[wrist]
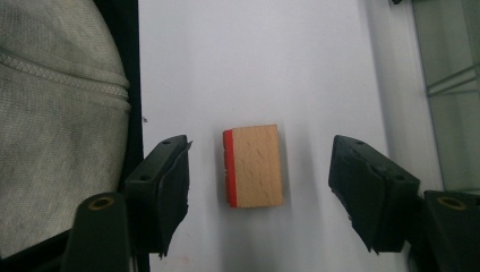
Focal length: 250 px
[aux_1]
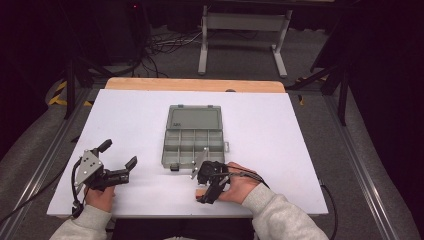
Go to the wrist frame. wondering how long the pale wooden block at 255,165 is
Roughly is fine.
35 millimeters
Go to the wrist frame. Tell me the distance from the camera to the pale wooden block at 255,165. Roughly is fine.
109 millimeters
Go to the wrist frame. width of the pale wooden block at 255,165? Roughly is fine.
24 millimeters
